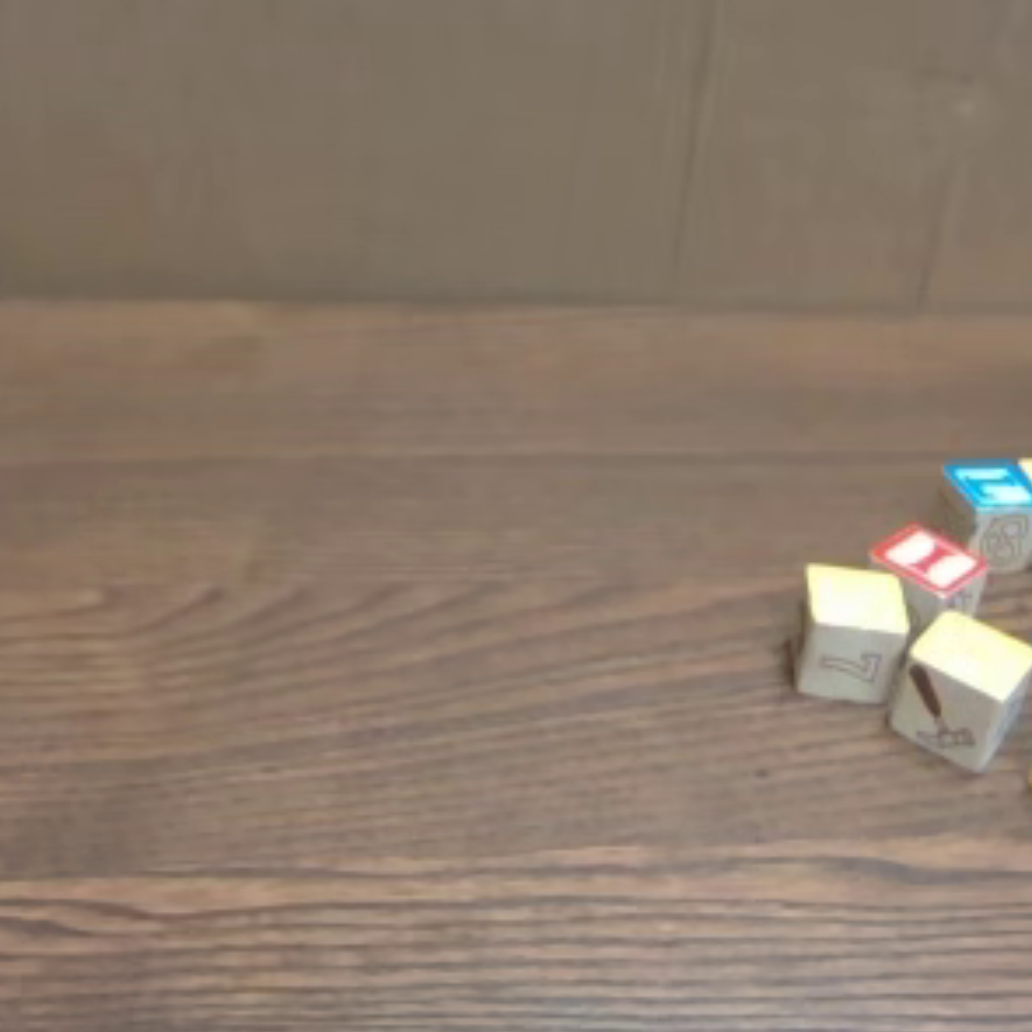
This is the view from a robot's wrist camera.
> If the image were mistakenly rotated 180 degrees, which side of centre would the pale block seen at [855, 596] land on, right or left?
Left.
> To lose sight of the pale block seen at [855, 596] as quickly as possible by panning, which way should the camera go, left or right?
Left.
